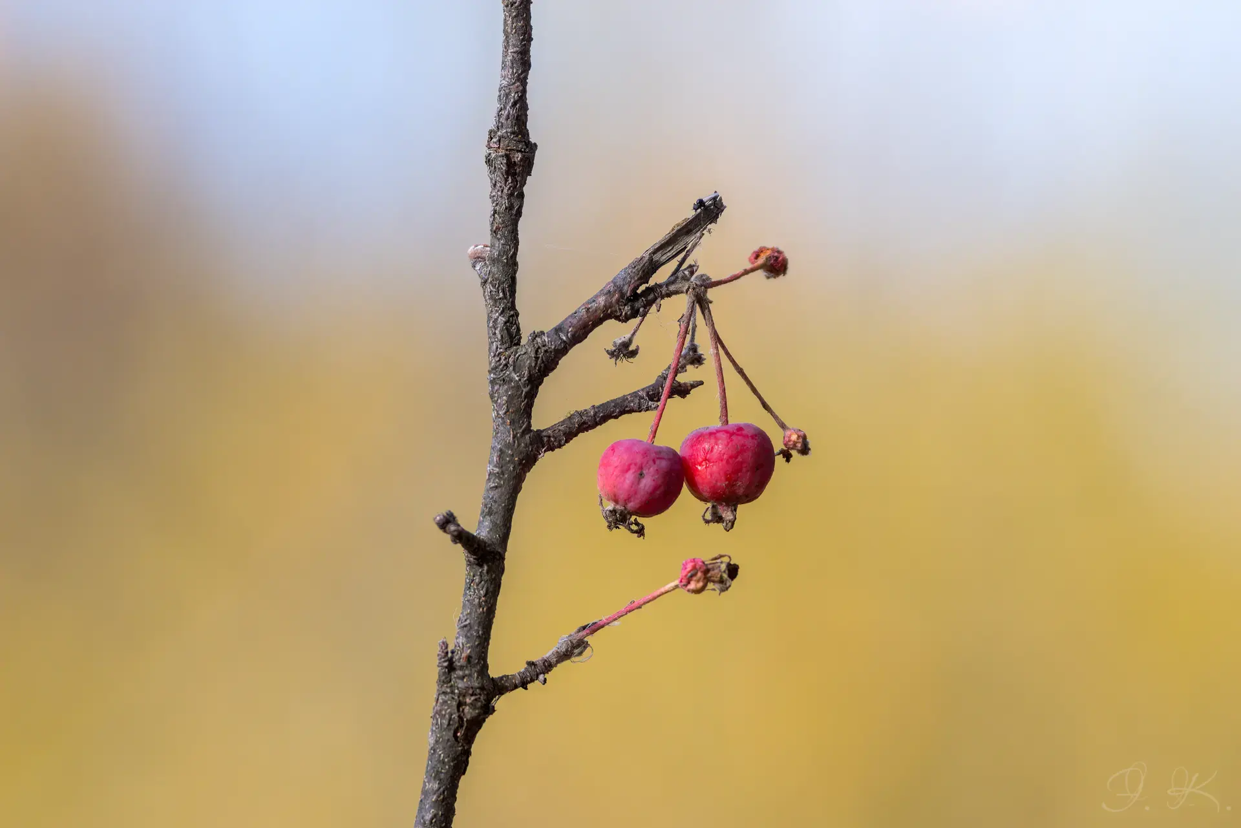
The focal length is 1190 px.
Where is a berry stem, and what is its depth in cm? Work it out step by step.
Position in the image: (673, 368)
Edge pixels: (651, 442), (693, 295)
Span in the image = √((693 − 651)² + (442 − 295)²) = 153 px
Actual span ≈ 1.7 cm
Depth = focal length × actual span / span in the image = 1190 × 1.7 / 153 = 13.2 cm
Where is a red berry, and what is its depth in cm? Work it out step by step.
Position in the image: (728, 463)
Edge pixels: (684, 467), (775, 457)
Span in the image = √((775 − 684)² + (467 − 457)²) = 92 px
Actual span ≈ 1.0 cm
Depth = focal length × actual span / span in the image = 1190 × 1.0 / 92 = 12.9 cm
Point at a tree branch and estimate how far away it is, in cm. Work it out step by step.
Position in the image: (628, 287)
Edge pixels: (536, 366), (722, 207)
Span in the image = √((722 − 536)² + (366 − 207)²) = 245 px
Actual span ≈ 2.9 cm
Depth = focal length × actual span / span in the image = 1190 × 2.9 / 245 = 14.1 cm
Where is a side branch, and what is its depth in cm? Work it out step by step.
Position in the image: (576, 640)
Edge pixels: (492, 689), (730, 560)
Span in the image = √((730 − 492)² + (689 − 560)²) = 271 px
Actual span ≈ 2.9 cm
Depth = focal length × actual span / span in the image = 1190 × 2.9 / 271 = 12.7 cm
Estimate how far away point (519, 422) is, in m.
0.14
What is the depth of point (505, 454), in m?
0.14
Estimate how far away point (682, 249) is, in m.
0.14
